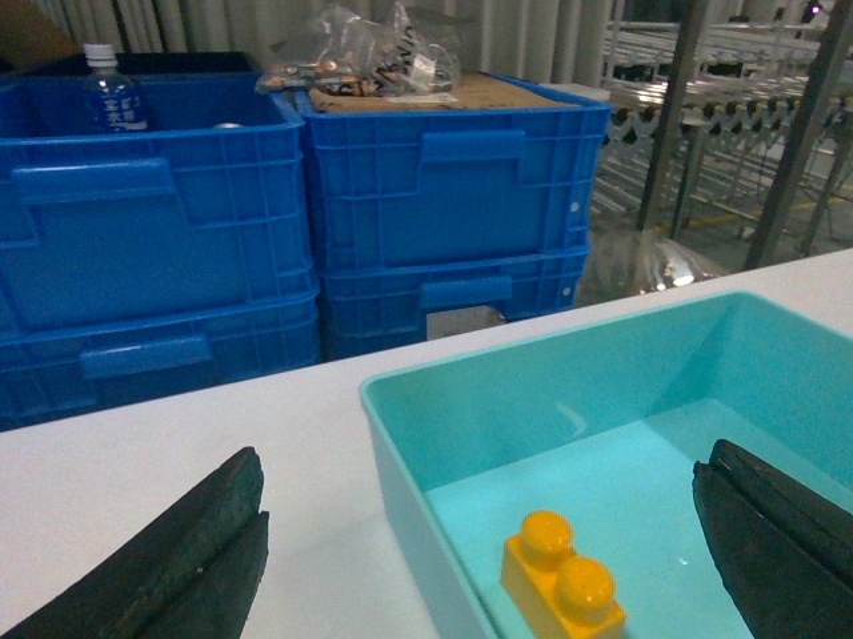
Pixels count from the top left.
Q: Along the approach axis only, how far from the fingertips to the shallow light turquoise plastic box?
Options: 9.3 inches | 4.5 inches
A: 9.3 inches
Q: For alignment with the shallow light turquoise plastic box, what lateral step should the arm take?
Options: right by 4.1 inches | left by 4.1 inches
A: right by 4.1 inches
Q: If I wanted my jaws lined up with the crate seen at [179, 218], how far would I slide sideways?
Options: right by 8.6 inches | left by 8.6 inches
A: left by 8.6 inches
Q: Tell me how much farther the gripper must advance to line up with the crate seen at [179, 218].
Options: 14.0 inches | 7.2 inches | 27.4 inches
A: 14.0 inches
